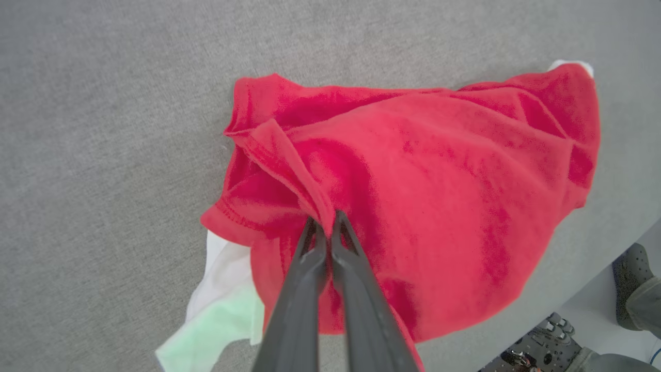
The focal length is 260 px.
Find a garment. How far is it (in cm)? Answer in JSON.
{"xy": [453, 169], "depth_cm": 15.3}
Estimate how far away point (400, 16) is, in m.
0.210
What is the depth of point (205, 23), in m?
0.182
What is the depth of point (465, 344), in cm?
23.4
